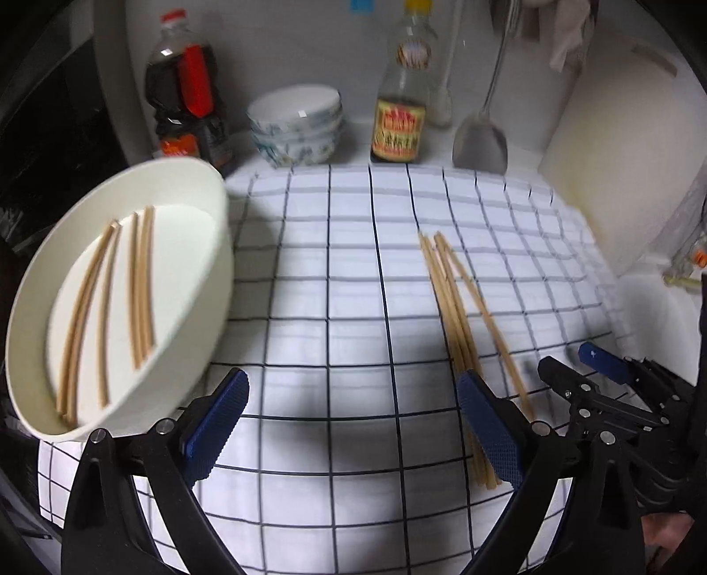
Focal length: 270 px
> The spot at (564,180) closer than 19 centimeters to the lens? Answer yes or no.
No
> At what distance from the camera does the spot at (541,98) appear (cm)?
29.2 centimeters
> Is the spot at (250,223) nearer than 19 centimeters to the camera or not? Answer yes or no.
No
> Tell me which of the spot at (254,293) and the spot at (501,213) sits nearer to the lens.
The spot at (254,293)
